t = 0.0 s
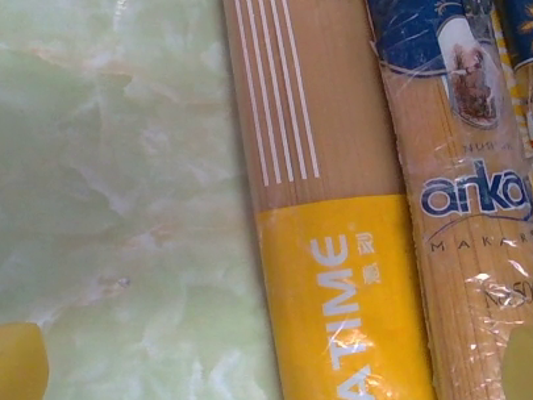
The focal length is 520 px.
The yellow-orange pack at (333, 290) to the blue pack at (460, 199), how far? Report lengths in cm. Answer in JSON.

{"value_cm": 6.8}

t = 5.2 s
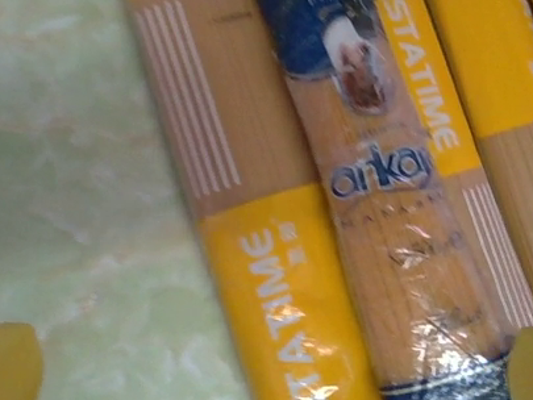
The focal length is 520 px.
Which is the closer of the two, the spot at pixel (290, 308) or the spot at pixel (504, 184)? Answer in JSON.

{"value": "spot at pixel (290, 308)"}

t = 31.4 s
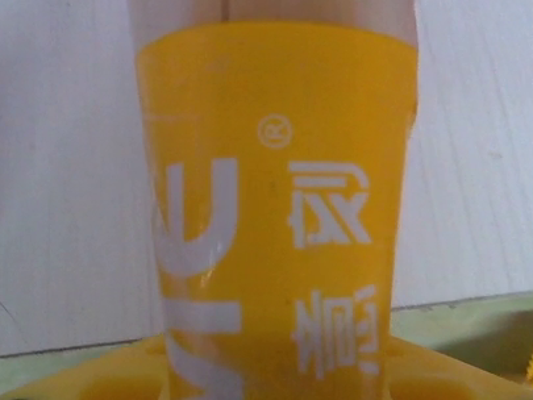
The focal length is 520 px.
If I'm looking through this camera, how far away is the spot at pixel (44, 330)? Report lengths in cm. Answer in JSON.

{"value_cm": 14.4}

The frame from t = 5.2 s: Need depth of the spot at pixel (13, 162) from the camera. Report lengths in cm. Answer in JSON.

{"value_cm": 26.8}

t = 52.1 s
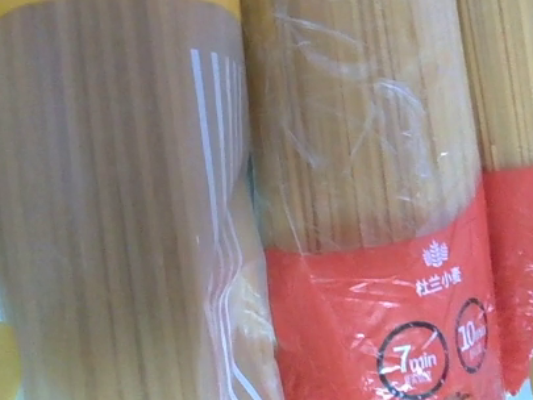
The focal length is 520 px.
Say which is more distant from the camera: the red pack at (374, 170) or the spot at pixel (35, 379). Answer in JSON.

{"value": "red pack at (374, 170)"}

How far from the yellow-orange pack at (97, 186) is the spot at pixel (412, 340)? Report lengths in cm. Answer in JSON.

{"value_cm": 9.1}

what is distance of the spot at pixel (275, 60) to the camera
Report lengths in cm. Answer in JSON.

{"value_cm": 13.9}

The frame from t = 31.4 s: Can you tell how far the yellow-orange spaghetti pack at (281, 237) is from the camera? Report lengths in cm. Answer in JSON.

{"value_cm": 5.4}

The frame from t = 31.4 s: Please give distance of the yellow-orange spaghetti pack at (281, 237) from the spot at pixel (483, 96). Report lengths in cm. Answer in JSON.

{"value_cm": 13.9}

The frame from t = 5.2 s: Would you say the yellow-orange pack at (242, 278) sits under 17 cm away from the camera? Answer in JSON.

{"value": false}

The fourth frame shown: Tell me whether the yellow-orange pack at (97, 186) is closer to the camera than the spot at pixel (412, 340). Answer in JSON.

{"value": true}

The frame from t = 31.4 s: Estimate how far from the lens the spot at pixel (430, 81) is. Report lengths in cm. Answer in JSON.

{"value_cm": 16.7}

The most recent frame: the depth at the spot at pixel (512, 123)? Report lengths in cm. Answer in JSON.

{"value_cm": 17.2}

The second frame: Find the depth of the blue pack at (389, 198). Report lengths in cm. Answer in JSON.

{"value_cm": 25.9}

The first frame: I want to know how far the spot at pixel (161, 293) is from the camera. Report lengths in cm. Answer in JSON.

{"value_cm": 22.2}

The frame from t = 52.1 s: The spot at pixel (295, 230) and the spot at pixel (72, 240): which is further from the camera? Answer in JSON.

{"value": "spot at pixel (295, 230)"}

